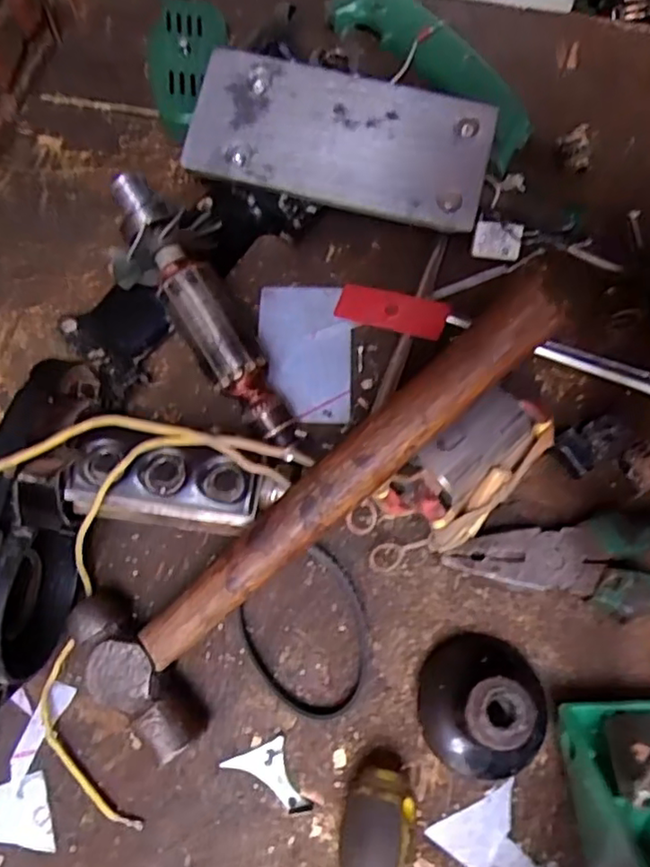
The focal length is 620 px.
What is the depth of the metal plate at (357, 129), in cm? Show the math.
Edge pixels: (195, 107), (485, 174)
Physical size across the view ≈ 16.7 cm
Size in the image = √((485 - 195)² + (174 - 107)²) = 298 px
Distance = focal length · physical size / size in the image = 620 · 16.7 / 298 = 34.7 cm
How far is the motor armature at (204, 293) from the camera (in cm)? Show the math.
Edge pixels: (121, 173), (295, 444)
Physical size across the view ≈ 15.7 cm
Size in the image = √((295 - 121)² + (444 - 173)²) = 322 px
Distance = focal length · physical size / size in the image = 620 · 15.7 / 322 = 30.2 cm
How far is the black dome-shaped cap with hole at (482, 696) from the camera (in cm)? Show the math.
Edge pixels: (481, 633), (481, 780)
Physical size across the view ≈ 6.1 cm
Size in the image = 780 - 633 = 147 px
Distance = focal length · physical size / size in the image = 620 · 6.1 / 147 = 25.7 cm
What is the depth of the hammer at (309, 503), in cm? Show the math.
Edge pixels: (541, 264), (132, 728)
Physical size across the view ≈ 25.9 cm
Size in the image = √((541 - 132)² + (728 - 264)²) = 619 px
Distance = focal length · physical size / size in the image = 620 · 25.9 / 619 = 25.9 cm
